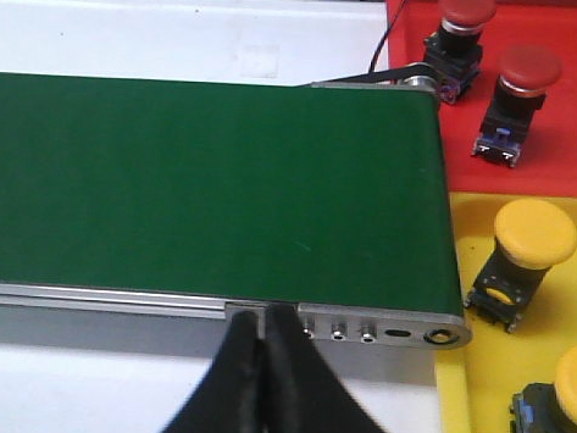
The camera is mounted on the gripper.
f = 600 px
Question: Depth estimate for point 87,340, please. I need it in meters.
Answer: Around 0.346 m.

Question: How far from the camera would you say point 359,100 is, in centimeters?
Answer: Around 36.0 cm.

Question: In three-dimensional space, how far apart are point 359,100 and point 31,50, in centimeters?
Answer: Around 30.3 cm.

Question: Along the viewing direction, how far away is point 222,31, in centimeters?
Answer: Around 51.3 cm.

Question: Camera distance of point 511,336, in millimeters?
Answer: Around 347 mm.

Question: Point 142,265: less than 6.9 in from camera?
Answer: No.

